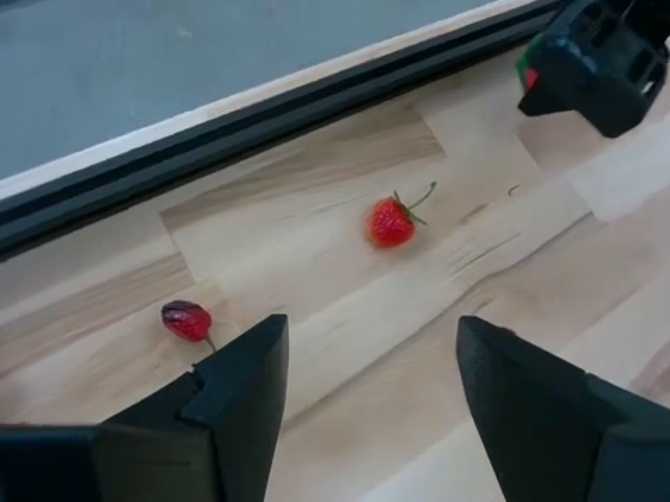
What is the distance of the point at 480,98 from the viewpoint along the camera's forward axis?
30.9 cm

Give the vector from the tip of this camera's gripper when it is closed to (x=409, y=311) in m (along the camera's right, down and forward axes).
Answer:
(0.032, 0.013, 0.140)

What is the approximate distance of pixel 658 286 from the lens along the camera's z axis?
0.287 m

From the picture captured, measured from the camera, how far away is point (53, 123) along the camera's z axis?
44.24 inches

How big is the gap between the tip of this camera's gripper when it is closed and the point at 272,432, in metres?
0.034

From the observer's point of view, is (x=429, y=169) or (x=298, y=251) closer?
(x=298, y=251)

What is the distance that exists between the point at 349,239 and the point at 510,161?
125 mm

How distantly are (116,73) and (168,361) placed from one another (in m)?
1.228

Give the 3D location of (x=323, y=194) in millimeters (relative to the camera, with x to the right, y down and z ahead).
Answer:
(-7, -33, 263)

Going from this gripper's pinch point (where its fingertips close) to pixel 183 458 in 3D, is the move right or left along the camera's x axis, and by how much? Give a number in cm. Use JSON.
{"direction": "left", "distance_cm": 2.6}

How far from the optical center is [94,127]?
3.736ft

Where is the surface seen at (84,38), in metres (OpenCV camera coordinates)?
(-0.684, -0.580, 1.224)

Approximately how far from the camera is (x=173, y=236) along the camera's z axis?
9.39 inches

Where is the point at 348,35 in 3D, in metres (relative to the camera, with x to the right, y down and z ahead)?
(0.041, -0.667, 1.400)

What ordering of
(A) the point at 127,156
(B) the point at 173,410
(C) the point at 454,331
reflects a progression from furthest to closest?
1. (C) the point at 454,331
2. (A) the point at 127,156
3. (B) the point at 173,410

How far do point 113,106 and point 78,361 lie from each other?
44.99 inches

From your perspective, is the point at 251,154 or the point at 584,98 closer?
the point at 584,98

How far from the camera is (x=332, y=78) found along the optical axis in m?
0.269

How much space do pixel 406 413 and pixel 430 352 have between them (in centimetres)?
3.5

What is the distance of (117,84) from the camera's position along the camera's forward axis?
3.915 ft

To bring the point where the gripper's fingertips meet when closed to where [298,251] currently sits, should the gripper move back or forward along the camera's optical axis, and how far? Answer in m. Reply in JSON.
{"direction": "forward", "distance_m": 0.139}

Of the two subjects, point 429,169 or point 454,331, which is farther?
point 429,169

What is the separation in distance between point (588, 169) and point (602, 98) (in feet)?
0.429

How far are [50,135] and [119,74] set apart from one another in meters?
0.245

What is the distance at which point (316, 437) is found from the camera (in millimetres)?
220

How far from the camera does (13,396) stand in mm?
201

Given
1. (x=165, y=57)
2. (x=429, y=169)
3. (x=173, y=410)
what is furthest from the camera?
(x=165, y=57)
